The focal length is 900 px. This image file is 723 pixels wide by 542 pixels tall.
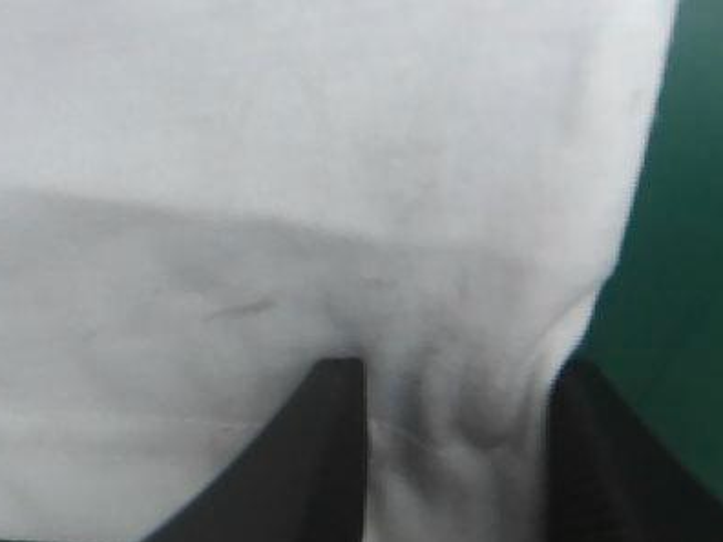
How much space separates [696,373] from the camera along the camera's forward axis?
0.111m

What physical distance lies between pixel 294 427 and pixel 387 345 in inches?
0.80

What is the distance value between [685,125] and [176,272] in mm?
63

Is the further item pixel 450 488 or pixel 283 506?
pixel 450 488

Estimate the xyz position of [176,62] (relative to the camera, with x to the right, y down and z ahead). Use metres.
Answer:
(-0.021, -0.024, 0.106)

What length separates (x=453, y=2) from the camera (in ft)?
0.333

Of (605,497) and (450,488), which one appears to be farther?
(450,488)

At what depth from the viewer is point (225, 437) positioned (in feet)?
0.403

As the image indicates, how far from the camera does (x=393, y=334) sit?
0.115m

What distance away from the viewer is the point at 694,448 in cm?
11.7

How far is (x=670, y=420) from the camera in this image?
4.54 inches

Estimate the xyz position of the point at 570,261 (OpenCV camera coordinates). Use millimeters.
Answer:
(25, -1, 107)

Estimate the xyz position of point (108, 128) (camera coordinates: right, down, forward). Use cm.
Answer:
(-3.0, -1.7, 10.8)

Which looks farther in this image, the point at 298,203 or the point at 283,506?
the point at 298,203

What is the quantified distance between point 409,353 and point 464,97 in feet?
0.109

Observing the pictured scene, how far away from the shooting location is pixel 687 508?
3.28 inches

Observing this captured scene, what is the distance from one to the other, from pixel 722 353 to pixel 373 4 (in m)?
0.060

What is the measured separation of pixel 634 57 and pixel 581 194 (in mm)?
17

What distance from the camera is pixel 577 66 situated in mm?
101

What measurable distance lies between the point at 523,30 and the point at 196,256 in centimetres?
4.8

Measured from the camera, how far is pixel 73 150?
0.109m
